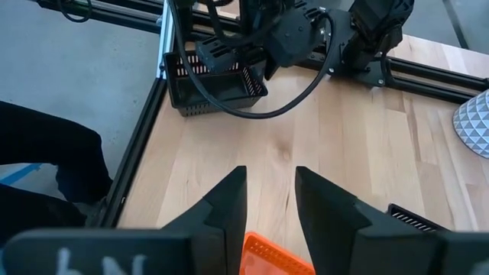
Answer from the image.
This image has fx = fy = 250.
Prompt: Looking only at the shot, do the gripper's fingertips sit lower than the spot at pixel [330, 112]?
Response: Yes.

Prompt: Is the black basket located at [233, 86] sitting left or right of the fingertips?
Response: Going by the photo, left.

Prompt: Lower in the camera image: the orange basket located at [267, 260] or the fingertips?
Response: In the camera image, the orange basket located at [267, 260] appears lower than the fingertips.

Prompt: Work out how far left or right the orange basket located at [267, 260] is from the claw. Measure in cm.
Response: Probably 2.4 cm right.

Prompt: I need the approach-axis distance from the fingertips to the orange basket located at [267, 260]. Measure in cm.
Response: That'd be 15.4 cm.

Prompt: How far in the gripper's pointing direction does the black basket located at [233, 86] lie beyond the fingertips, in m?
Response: Something like 0.377 m.

